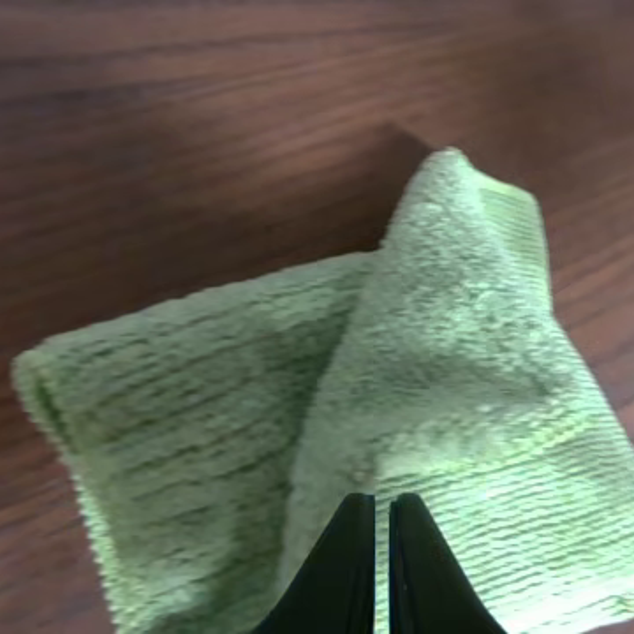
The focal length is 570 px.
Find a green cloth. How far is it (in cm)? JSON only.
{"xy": [375, 372], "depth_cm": 11.7}
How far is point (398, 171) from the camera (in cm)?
19.4
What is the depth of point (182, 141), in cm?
16.8
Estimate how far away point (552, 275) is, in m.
0.21
